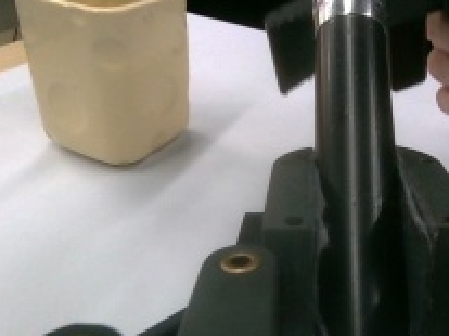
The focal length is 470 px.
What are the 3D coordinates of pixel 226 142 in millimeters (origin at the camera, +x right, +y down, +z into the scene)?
(3, -20, 365)

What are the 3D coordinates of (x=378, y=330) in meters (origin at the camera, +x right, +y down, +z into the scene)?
(0.025, 0.027, 0.075)

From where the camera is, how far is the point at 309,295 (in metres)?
0.073

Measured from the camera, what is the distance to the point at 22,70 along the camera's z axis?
1.523 feet

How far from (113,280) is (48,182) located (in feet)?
0.325

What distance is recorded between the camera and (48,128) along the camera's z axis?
0.339 metres

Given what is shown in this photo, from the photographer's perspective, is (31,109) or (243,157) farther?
(31,109)

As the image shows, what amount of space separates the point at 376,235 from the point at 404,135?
326 millimetres

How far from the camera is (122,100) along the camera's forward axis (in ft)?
0.989

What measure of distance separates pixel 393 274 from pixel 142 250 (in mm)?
205

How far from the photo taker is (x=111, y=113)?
0.305 meters

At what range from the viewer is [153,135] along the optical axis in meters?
0.333

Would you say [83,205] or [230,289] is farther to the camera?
[83,205]

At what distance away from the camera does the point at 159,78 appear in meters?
0.316

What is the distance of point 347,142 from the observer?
0.085m

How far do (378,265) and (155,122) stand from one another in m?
0.264

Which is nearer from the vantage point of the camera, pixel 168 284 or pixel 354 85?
pixel 354 85
